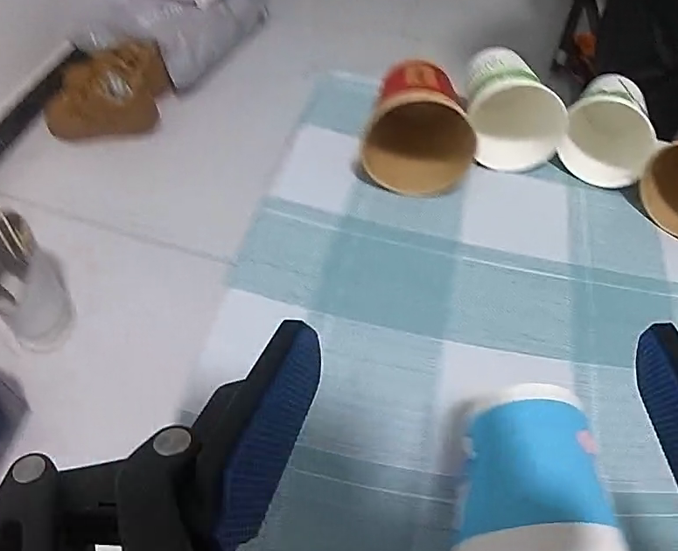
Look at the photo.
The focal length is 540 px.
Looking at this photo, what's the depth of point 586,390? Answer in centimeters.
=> 26 cm
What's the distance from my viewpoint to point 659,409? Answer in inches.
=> 3 in
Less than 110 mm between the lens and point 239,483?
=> Yes
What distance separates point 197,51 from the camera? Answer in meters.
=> 1.03 m
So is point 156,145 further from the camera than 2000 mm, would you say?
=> No
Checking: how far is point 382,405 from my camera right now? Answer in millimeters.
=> 255 mm
